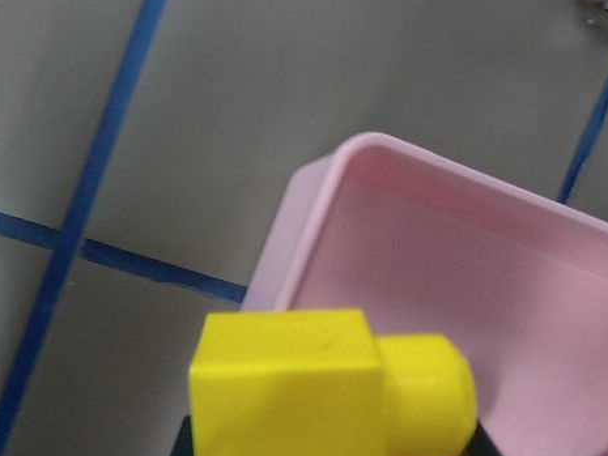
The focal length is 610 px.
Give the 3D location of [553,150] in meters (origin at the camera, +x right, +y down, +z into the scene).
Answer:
(0.141, -0.044, 0.346)

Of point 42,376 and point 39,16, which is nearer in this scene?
point 39,16

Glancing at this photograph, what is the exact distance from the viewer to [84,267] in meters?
0.305

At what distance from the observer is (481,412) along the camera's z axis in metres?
0.361

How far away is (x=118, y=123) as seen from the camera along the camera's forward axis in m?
0.298

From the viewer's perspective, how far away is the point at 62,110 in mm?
292

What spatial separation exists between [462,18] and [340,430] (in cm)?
25.7

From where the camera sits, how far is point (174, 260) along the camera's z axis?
312 mm

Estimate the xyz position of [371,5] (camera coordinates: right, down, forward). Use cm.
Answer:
(3.5, -11.3, 31.0)

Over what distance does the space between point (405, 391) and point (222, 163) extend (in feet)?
0.643

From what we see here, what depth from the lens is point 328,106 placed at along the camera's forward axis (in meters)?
0.316

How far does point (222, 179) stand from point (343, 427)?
0.660 feet

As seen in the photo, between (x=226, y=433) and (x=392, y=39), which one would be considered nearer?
(x=226, y=433)

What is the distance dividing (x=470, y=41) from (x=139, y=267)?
209 millimetres

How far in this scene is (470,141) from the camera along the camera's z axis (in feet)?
1.098

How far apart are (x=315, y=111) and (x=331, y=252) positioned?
0.074 m

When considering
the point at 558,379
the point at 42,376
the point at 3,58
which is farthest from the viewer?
the point at 558,379

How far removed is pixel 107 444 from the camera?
32.0 cm

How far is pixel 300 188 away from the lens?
0.295 metres

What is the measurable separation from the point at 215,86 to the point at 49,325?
0.146m

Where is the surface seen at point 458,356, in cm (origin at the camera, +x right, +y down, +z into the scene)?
(3.7, 3.0, 14.6)

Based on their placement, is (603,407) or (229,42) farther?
(603,407)

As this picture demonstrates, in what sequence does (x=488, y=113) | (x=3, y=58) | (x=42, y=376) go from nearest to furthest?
(x=3, y=58), (x=42, y=376), (x=488, y=113)
